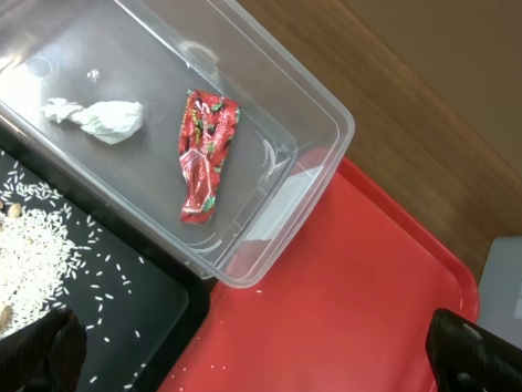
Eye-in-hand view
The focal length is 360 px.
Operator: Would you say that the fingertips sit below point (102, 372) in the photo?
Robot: no
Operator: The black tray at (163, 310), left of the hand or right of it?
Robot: left
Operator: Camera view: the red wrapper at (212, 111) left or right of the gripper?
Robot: left
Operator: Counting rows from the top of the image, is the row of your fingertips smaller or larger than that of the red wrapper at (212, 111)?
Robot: larger
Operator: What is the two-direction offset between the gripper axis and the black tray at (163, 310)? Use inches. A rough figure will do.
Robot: 3 inches left and 6 inches down
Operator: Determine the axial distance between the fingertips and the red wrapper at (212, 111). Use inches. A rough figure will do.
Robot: 12 inches
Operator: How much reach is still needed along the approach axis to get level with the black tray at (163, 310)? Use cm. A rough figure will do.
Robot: 17 centimeters
